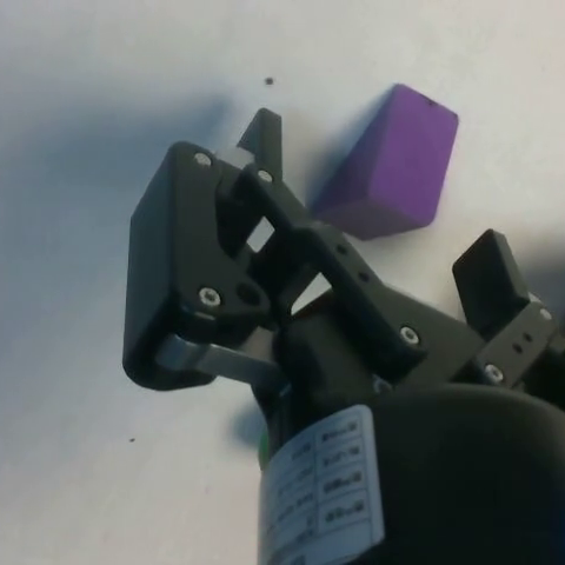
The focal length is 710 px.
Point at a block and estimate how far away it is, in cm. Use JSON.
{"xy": [390, 165], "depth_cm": 23.0}
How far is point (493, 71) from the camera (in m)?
0.238
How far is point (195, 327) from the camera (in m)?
0.134
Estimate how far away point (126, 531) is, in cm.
37.4
